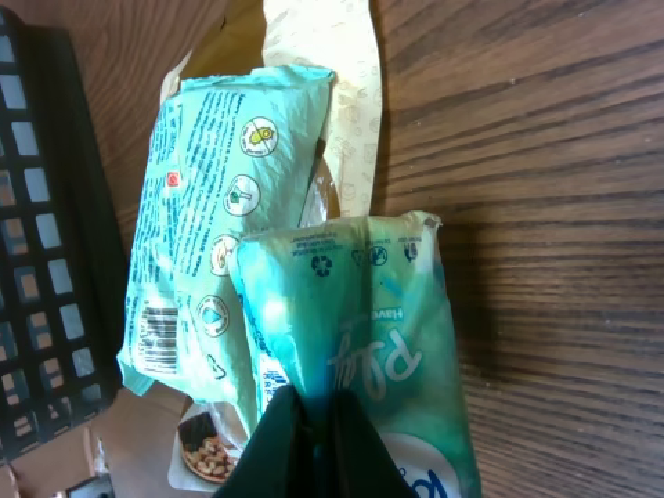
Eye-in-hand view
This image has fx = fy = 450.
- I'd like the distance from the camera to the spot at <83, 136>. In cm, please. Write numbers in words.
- thirty-eight centimetres
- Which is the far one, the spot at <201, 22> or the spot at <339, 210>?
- the spot at <201, 22>
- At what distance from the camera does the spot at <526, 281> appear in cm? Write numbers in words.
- twelve centimetres
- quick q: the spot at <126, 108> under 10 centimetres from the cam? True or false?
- false
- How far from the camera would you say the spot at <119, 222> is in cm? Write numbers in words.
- thirty-eight centimetres
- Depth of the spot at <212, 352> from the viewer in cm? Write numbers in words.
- fourteen centimetres
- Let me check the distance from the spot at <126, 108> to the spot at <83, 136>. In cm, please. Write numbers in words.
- nine centimetres
